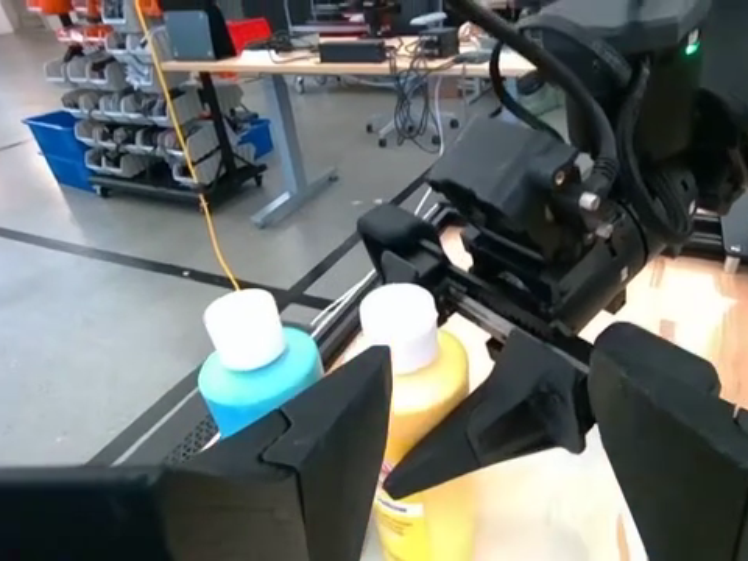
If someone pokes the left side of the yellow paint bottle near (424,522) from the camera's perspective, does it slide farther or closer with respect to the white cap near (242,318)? farther
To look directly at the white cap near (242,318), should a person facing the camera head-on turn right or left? right
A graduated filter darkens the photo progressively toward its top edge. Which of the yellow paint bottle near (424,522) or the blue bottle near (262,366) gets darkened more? the blue bottle
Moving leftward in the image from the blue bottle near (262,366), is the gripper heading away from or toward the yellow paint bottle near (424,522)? away from
